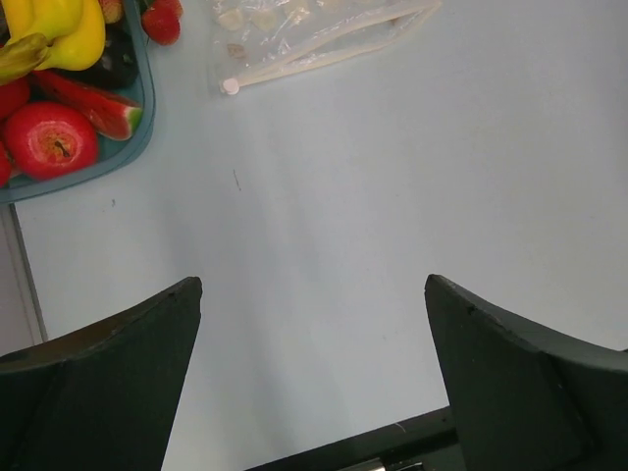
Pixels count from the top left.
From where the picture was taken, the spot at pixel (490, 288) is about 44.9 cm away.
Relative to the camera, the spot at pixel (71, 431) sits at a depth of 7.0 cm.
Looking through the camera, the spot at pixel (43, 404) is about 6.3 cm away.
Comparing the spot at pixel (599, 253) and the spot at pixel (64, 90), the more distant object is the spot at pixel (599, 253).
